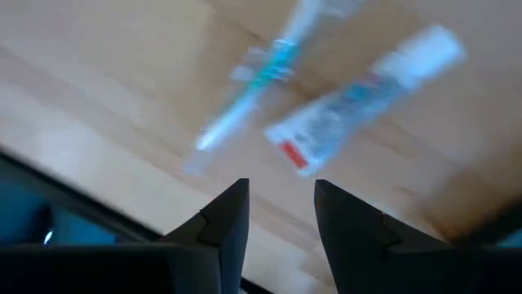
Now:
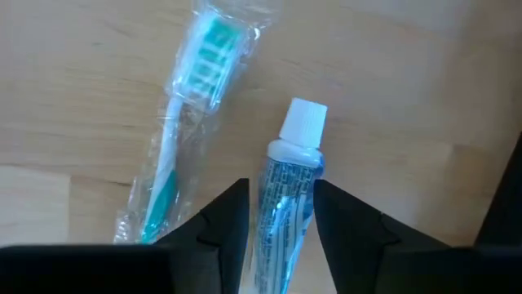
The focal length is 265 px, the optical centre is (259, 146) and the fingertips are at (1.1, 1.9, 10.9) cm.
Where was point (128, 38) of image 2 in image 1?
out of view
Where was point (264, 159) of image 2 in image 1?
[370, 65]
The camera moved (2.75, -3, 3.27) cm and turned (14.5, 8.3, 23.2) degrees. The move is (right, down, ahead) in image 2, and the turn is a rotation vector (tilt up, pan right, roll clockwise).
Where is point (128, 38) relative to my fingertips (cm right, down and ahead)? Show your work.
In image 1: out of view, so can't triangulate
Depth ~ 10.5 cm
Right of the camera = (x - centre x) * depth / focal length = (128 - 259) * 10.5 / 265 = -5.2 cm
Down from the camera = (y - centre y) * depth / focal length = (38 - 146) * 10.5 / 265 = -4.3 cm
From the fingertips = (right, down, depth) - fingertips = (-5.2, -4.3, 10.5) - (1.1, 1.9, 10.9) = (-6.3, -6.2, -0.4) cm
Between the fingers? no
